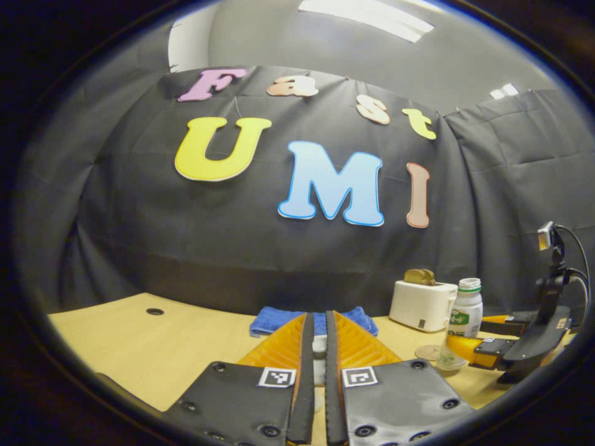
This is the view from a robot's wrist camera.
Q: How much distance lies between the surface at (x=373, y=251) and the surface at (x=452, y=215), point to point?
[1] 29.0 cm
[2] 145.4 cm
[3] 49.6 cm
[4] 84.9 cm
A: 3
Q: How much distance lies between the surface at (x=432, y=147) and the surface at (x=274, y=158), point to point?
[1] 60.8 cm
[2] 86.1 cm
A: 2
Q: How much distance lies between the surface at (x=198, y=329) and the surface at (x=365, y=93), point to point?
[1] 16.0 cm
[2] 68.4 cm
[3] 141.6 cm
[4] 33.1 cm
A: 3
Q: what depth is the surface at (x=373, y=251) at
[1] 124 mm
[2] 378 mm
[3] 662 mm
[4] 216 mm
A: 3
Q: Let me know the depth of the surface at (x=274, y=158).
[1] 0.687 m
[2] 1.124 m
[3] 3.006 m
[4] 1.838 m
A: 1
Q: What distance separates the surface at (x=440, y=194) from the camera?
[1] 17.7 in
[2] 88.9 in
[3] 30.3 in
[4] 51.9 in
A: 3
